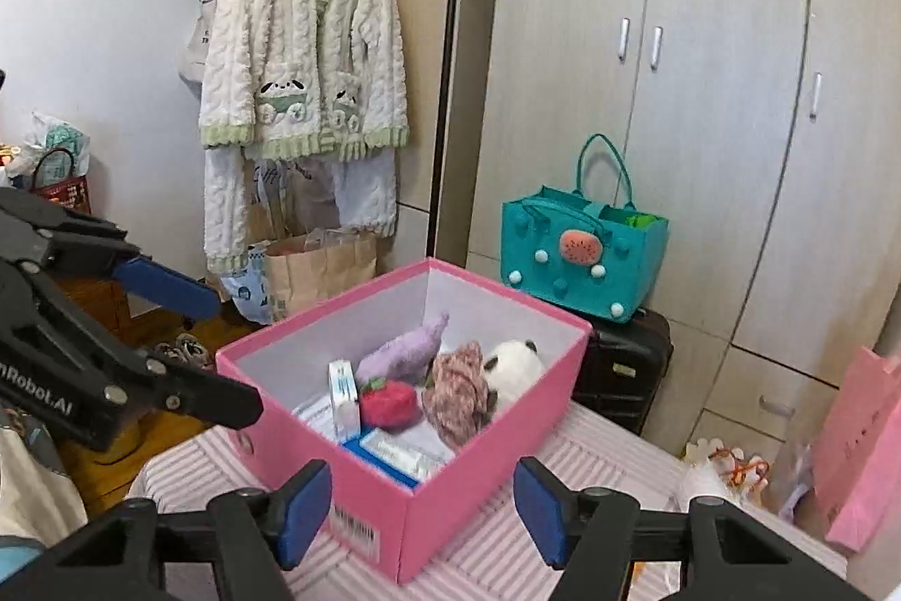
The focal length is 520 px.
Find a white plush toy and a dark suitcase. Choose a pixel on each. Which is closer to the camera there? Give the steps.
White plush toy: at (513, 365), depth: about 48.6 cm
Dark suitcase: at (623, 368), depth: about 98.4 cm
Comparison: 48.6 < 98.4
Answer: white plush toy
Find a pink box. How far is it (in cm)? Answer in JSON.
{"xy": [394, 527], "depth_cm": 31.4}
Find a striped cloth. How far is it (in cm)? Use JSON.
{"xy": [489, 567], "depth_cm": 37.7}
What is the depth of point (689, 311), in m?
1.065
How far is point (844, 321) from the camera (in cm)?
84.8
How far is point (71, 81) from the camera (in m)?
1.122
